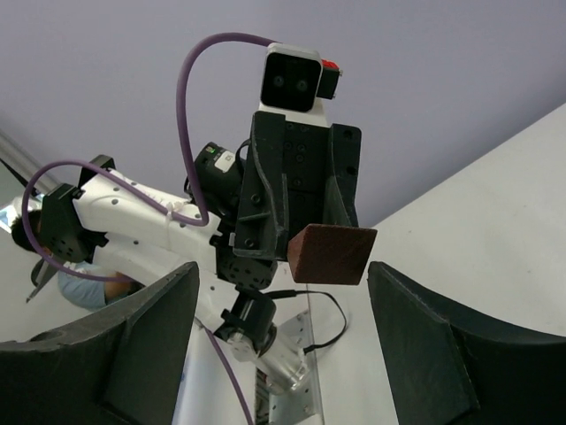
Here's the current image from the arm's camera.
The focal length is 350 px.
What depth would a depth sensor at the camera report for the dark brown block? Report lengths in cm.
13.9
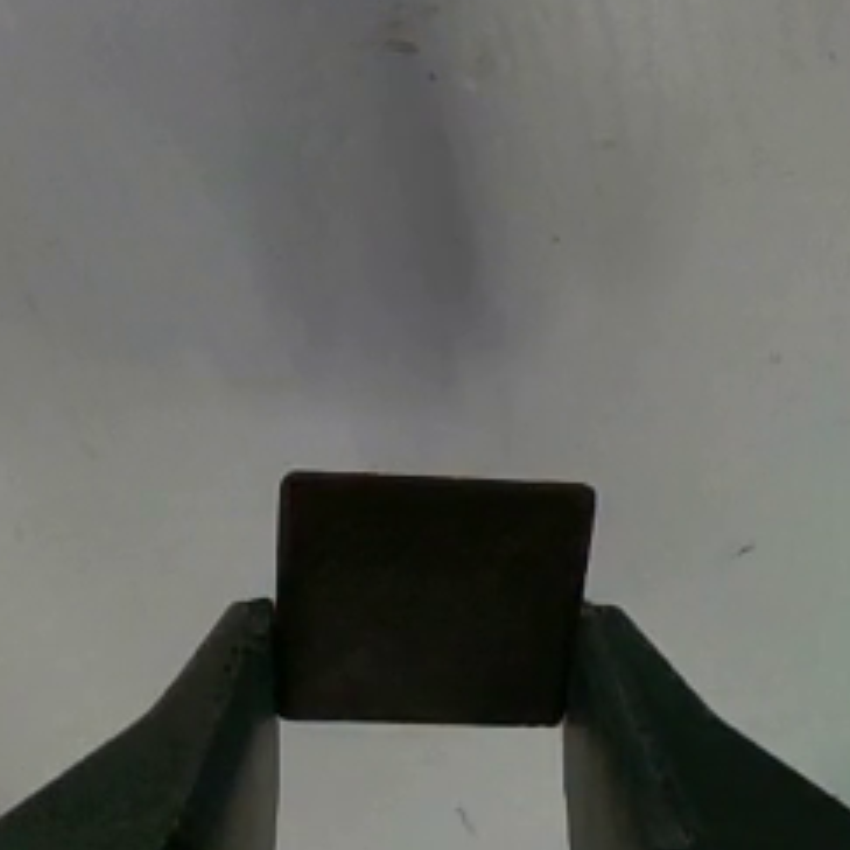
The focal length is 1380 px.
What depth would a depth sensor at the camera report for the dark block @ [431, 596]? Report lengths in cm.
13.7
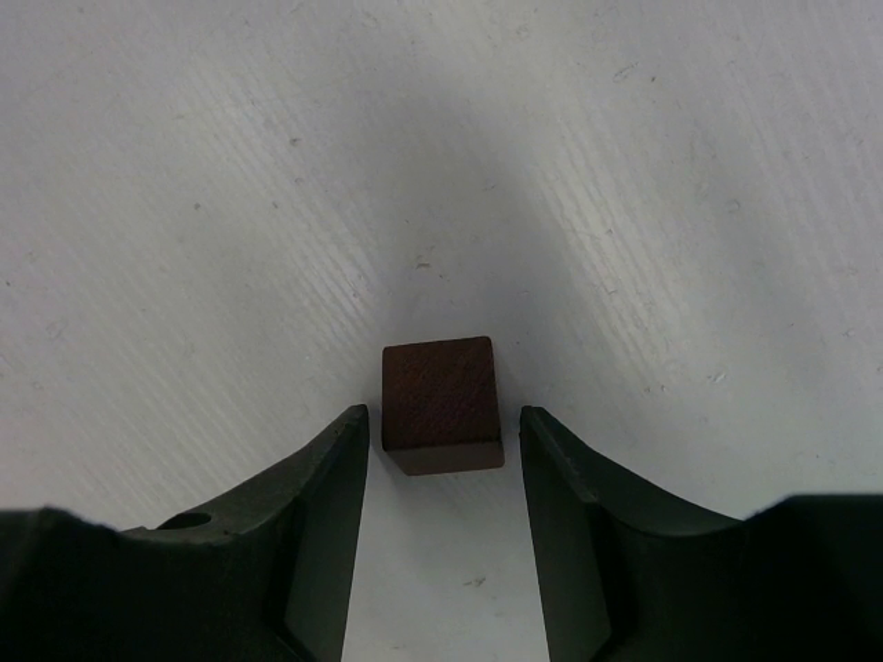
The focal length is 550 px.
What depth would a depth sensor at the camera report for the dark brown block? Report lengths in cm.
14.0
